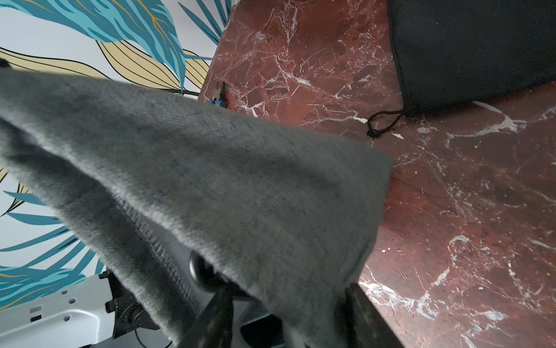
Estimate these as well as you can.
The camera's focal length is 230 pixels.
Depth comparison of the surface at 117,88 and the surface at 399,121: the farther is the surface at 399,121.
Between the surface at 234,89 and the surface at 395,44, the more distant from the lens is the surface at 234,89.
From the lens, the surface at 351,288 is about 90 millimetres away.
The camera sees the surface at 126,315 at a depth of 314 millimetres.
